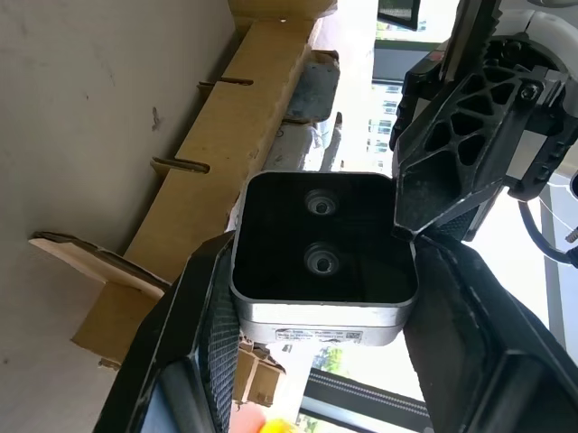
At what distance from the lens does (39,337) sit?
0.336 ft

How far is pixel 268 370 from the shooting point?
0.196 metres

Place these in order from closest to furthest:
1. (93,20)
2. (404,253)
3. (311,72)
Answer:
(404,253), (93,20), (311,72)

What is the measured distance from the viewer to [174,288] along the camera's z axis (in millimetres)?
72

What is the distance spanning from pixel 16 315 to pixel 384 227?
99 millimetres

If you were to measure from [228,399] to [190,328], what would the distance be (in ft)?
0.082

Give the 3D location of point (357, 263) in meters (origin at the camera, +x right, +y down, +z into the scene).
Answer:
(0.017, 0.011, 0.082)

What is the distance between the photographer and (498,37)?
0.401ft

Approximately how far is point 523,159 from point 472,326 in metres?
0.083

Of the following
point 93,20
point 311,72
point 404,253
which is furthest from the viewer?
point 311,72

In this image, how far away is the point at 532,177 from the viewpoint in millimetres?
120

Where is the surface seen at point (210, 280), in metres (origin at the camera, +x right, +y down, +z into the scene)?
(-0.015, 0.013, 0.072)

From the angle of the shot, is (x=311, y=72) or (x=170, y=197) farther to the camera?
(x=311, y=72)

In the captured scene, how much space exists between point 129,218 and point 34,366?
0.054 metres

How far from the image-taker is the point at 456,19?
0.337ft

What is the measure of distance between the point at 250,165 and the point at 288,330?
72 millimetres

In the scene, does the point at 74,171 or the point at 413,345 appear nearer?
the point at 413,345

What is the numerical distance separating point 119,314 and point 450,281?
0.094m

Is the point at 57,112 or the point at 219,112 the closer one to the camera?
the point at 57,112

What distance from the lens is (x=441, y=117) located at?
0.094 metres

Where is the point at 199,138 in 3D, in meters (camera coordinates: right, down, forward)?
(-0.036, -0.032, 0.148)

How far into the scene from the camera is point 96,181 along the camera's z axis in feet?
0.376

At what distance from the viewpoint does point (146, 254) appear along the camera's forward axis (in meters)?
0.124
